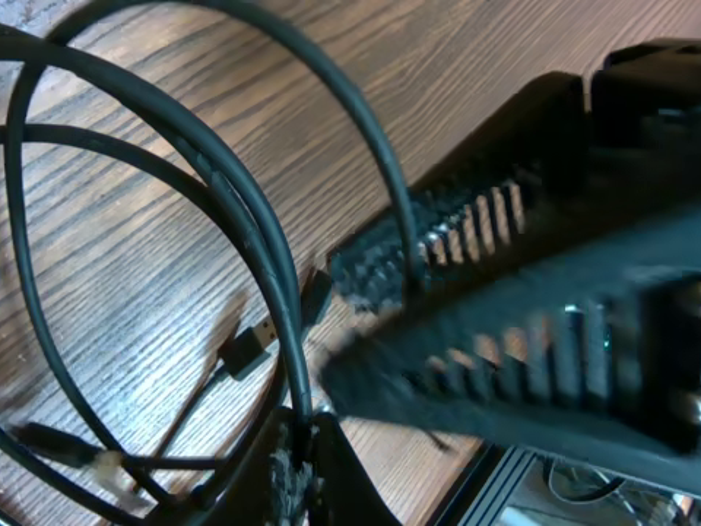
1. Pixel (506, 370) or pixel (262, 330), farther from camera? Reply in plain English.
It's pixel (262, 330).
2. between pixel (230, 398) and pixel (624, 218) which is further from camera
Reply in plain English.
The more distant is pixel (230, 398).
3. How long would a straight line from pixel (567, 249) to pixel (230, 398) be? Reply in plain English.
Estimated: 17.2 centimeters.
4. Pixel (127, 374) — depth? Reply in plain English.
17.2 centimeters from the camera.
5. Distance between pixel (614, 228) and pixel (506, 370) please
Reply in plain English.
approx 3.3 centimeters
6. From the viewpoint of this shot, is pixel (614, 228) under 5.3 centimeters away? Answer yes or no.
No.
7. Please report the distance between the lens and pixel (567, 249). Reply in plain English.
Around 7.2 centimeters.
8. How far would I have to move to get from pixel (262, 330) to pixel (127, 374) in a straight line? Reply in plain English.
It comes to 5.5 centimeters.
